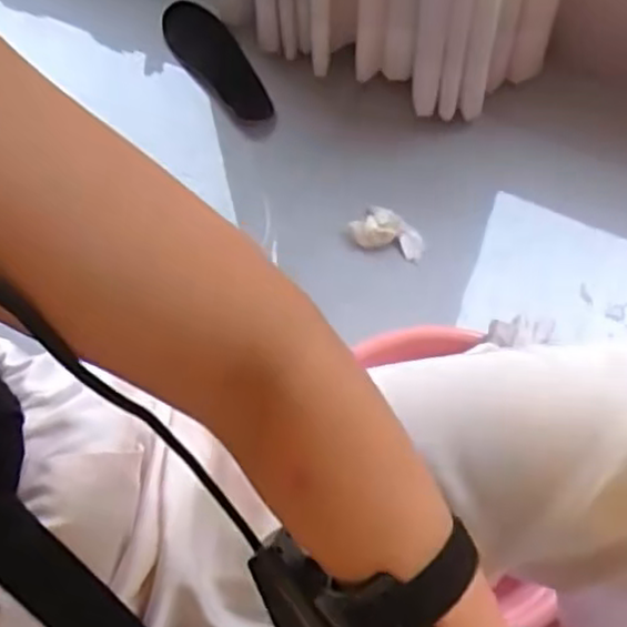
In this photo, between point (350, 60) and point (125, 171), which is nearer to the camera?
point (125, 171)

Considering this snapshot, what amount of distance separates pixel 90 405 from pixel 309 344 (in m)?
0.190

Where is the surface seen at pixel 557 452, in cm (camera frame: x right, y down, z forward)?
(13.2, 7.5, 43.0)

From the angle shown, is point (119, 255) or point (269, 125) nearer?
point (119, 255)

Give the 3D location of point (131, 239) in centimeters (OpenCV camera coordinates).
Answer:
(-5.7, -2.3, 24.4)

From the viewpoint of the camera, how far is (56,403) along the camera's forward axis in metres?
0.433

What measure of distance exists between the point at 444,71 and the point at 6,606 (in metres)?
0.890

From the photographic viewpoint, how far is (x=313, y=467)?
0.304 metres

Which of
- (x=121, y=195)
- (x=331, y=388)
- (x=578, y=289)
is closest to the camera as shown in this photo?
(x=121, y=195)

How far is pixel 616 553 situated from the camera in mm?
455

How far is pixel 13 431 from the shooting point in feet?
1.349

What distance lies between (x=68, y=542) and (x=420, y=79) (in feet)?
2.824

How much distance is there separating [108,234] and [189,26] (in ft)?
3.243

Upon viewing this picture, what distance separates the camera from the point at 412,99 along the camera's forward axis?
1084mm

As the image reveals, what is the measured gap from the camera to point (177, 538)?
460 mm

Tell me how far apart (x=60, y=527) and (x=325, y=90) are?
84.8 cm

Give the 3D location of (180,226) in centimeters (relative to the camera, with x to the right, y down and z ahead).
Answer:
(-4.4, -2.8, 25.6)

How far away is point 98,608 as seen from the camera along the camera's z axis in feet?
1.318

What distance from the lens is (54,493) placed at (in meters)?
0.393

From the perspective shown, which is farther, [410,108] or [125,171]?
[410,108]

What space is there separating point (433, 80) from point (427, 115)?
0.159 feet

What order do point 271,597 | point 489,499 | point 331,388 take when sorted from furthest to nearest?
point 489,499 → point 271,597 → point 331,388

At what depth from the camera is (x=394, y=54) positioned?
3.485 feet
